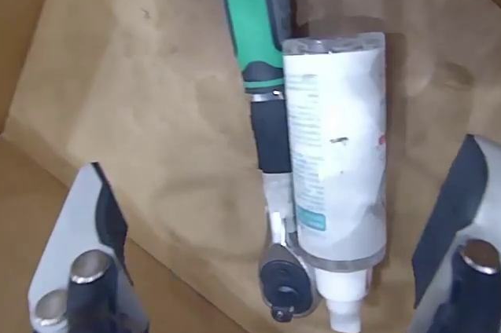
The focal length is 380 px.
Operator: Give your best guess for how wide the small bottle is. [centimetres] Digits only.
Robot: 3.9
